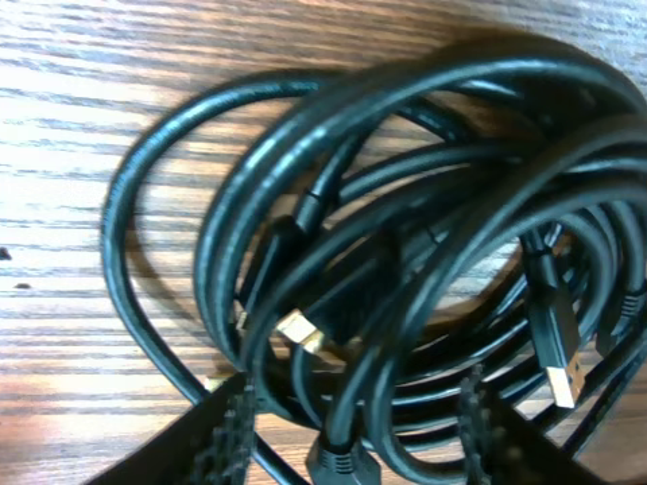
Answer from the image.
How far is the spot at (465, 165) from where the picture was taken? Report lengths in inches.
Roughly 3.7 inches.
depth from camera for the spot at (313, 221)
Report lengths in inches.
Roughly 3.9 inches.
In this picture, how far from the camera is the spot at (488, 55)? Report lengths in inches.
Roughly 3.0 inches.
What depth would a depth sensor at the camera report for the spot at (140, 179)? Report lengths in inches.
Roughly 4.0 inches.
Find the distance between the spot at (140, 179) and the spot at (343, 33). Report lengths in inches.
Roughly 2.2 inches.
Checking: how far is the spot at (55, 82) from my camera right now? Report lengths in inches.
Roughly 3.6 inches.
